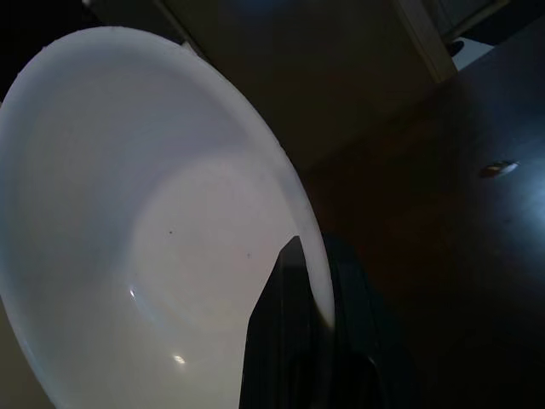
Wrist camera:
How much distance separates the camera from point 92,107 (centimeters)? Roughly 11.5 cm.
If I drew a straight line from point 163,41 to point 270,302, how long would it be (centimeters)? About 6.2 cm apart.
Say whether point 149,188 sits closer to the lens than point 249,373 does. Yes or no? No.
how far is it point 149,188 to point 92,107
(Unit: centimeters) Around 3.9 cm.
